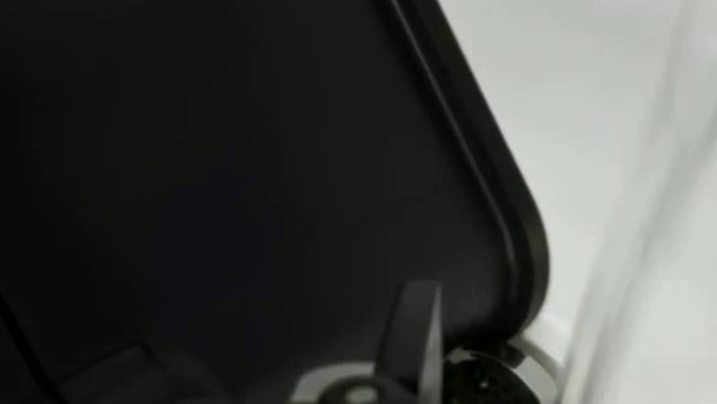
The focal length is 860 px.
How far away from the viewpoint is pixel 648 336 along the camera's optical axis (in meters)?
0.41

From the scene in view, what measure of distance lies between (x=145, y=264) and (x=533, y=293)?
0.20 m

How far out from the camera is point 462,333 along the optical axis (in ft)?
1.43

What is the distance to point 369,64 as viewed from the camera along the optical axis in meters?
0.42

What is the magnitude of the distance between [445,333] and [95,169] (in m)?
0.18

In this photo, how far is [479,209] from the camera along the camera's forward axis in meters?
0.43

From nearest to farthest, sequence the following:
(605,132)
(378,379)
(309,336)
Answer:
(378,379), (309,336), (605,132)

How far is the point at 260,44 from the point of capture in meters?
0.39

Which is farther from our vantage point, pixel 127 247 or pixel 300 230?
pixel 300 230

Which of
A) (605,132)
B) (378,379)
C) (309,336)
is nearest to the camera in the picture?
(378,379)

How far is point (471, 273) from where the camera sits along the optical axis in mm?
422

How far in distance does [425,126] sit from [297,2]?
8.2 centimetres

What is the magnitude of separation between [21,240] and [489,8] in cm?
22.5

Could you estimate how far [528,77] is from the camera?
1.337ft

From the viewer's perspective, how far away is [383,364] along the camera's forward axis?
0.13 m

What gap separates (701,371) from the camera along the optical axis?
394 millimetres

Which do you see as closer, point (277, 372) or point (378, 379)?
point (378, 379)

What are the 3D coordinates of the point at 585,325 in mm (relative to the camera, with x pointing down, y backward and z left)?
(65, -439, -118)

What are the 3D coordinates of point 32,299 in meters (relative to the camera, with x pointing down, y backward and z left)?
(0.032, -0.308, 0.105)

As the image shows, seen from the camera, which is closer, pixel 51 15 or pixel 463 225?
pixel 51 15

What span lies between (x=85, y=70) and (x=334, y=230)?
0.374ft

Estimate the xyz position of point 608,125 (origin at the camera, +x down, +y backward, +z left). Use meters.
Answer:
(-0.035, -0.383, -0.114)

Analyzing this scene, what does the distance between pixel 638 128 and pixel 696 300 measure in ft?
0.28
